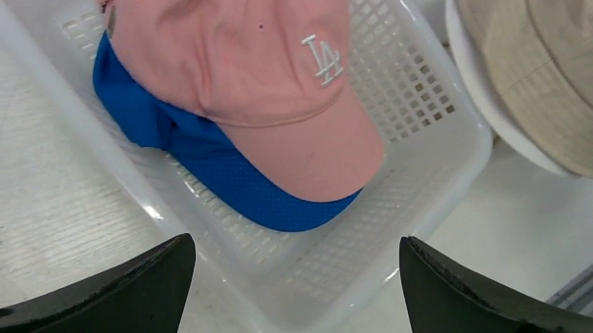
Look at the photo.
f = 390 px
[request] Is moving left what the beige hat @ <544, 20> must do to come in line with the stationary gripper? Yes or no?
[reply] yes
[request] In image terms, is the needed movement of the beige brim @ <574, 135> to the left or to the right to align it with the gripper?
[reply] left
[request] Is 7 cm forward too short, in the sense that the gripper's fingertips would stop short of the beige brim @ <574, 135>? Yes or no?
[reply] yes
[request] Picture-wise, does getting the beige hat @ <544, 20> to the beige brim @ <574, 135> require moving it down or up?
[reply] down
